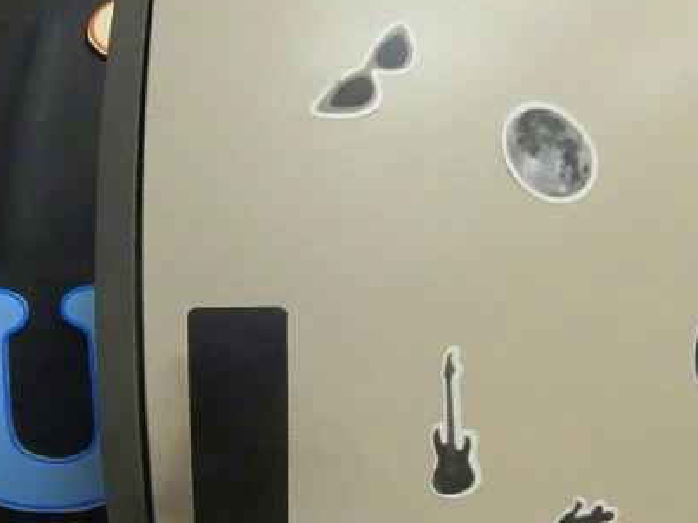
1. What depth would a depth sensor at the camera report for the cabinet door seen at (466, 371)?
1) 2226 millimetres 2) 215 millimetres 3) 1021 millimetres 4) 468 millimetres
2)
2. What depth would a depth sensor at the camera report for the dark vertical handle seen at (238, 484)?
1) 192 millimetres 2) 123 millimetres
1)
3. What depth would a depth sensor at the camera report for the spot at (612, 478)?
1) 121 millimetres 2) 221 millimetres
2)
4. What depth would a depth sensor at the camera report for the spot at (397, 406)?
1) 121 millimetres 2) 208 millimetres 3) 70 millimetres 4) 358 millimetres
2)
